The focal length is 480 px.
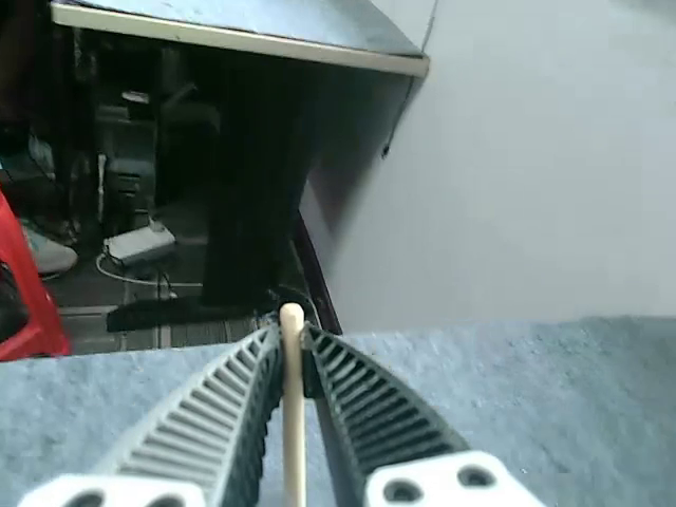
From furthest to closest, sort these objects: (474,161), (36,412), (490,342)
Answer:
(474,161), (490,342), (36,412)

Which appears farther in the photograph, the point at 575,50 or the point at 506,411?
the point at 575,50

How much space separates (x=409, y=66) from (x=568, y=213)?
1.175 feet

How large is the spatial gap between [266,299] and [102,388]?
33.70 inches

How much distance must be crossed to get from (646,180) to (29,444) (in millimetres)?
429

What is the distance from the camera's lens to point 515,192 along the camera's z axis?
50.1cm

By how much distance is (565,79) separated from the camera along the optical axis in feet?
1.45

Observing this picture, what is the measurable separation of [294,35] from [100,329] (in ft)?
2.22

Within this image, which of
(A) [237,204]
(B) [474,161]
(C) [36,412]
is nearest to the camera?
(C) [36,412]

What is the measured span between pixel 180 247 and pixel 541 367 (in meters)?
0.95

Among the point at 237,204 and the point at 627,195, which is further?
the point at 237,204

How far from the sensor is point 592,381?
334 millimetres

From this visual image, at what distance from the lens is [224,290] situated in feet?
3.50

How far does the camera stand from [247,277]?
1.06m

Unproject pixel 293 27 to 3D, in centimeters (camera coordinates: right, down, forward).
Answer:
(-4.9, -30.7, 66.8)

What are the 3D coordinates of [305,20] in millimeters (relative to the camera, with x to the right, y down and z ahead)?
(-32, -327, 689)

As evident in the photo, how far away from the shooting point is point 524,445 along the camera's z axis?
0.29 metres

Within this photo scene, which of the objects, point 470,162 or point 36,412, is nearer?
point 36,412

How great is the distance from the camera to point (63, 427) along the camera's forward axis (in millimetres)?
224

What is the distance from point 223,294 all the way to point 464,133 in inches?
26.37

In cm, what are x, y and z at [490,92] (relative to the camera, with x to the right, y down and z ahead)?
(18.2, -17.6, 54.2)

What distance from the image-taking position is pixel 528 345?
0.34m

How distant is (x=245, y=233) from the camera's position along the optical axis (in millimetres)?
972
